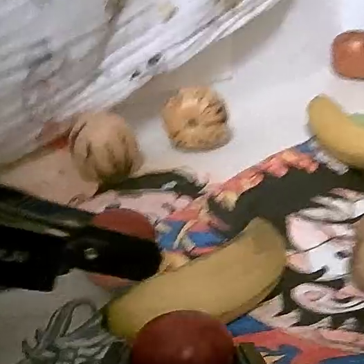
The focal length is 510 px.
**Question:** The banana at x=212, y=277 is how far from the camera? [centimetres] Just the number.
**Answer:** 21.4

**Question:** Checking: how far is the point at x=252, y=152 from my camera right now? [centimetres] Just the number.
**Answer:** 41.0

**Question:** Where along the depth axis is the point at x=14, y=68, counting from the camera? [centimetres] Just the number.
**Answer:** 34.4

